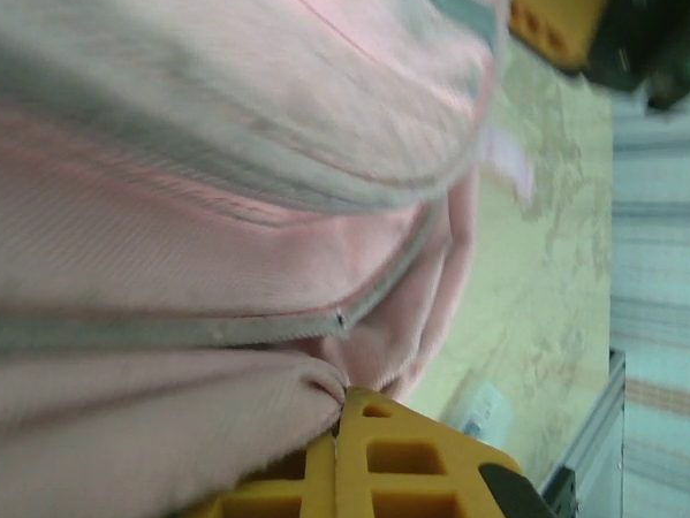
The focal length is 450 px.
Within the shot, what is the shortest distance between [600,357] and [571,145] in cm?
24.6

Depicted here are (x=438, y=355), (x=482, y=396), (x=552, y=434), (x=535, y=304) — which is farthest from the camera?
(x=552, y=434)

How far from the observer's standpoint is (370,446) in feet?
0.234

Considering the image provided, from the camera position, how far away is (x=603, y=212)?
17.56 inches

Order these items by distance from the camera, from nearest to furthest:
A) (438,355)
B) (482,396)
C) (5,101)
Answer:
(5,101) → (438,355) → (482,396)

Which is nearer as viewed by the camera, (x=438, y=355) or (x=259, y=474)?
(x=259, y=474)

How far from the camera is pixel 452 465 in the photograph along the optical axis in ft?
0.212

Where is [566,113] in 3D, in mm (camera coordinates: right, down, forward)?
(172, -113, 349)

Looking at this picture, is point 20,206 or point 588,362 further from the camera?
point 588,362

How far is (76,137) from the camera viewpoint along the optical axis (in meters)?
0.066

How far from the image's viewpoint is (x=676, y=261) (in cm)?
49.8

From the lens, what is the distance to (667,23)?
5.85 inches

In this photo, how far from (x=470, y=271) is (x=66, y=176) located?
8.83 inches

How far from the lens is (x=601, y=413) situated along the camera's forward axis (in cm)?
50.4

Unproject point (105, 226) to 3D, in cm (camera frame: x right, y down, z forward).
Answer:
(-3.9, -0.5, 7.1)

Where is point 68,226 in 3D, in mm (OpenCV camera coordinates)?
(-42, -5, 67)

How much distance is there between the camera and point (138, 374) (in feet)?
0.204

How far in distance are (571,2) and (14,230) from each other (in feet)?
0.634

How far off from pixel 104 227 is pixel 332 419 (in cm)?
5.0

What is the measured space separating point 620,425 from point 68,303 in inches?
26.39

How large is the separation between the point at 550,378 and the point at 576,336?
0.067 meters

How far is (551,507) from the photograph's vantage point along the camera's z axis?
1.279 ft

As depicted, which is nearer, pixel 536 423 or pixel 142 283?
pixel 142 283
